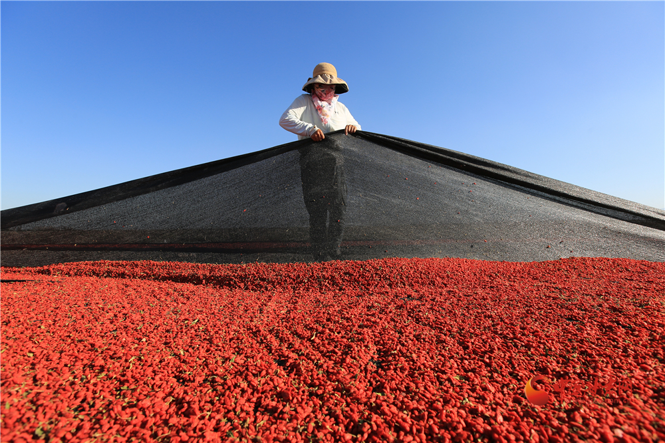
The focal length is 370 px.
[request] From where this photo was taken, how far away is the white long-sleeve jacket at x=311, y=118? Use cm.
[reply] 329.2 centimeters.
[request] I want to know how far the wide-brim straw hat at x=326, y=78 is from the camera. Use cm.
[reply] 319.2 centimeters.
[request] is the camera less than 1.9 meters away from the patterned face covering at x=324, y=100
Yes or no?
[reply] No.
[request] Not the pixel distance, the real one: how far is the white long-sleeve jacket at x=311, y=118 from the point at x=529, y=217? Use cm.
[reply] 198.5 centimeters.
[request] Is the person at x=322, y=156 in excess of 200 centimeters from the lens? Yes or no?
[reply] Yes.
